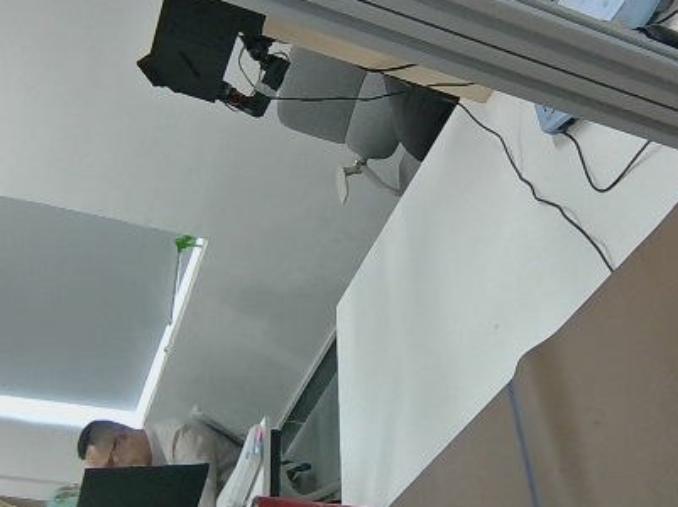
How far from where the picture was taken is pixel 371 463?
1.463 meters

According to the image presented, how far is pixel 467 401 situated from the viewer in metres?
1.163

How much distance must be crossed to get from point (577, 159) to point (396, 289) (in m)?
0.590

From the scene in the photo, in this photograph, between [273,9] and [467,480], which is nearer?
[273,9]

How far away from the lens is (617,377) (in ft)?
2.240

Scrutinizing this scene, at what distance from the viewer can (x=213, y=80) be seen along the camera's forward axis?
4.163 feet

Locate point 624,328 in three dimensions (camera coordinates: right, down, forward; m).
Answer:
(0.256, 0.068, 0.688)

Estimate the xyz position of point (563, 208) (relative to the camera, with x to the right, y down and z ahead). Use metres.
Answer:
(0.297, -0.059, 1.015)

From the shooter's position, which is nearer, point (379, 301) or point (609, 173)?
point (609, 173)

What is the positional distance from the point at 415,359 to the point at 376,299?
0.899ft

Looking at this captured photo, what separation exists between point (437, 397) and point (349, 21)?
0.885m

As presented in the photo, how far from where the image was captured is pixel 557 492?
737 mm

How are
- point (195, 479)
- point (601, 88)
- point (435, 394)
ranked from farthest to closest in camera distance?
point (195, 479) → point (435, 394) → point (601, 88)

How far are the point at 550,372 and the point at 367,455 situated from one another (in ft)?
2.540

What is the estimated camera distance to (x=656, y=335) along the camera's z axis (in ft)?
2.115

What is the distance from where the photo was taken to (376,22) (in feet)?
1.572

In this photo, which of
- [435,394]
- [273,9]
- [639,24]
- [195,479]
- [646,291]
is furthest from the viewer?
[195,479]

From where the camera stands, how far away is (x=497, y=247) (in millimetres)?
1169

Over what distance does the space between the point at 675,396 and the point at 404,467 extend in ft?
2.525

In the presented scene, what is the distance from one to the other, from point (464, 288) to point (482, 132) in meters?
0.268

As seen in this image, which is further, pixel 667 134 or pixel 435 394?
pixel 435 394

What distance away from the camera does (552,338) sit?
2.596 feet

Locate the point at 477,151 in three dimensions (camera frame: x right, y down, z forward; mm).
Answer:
(235, -174, 1310)
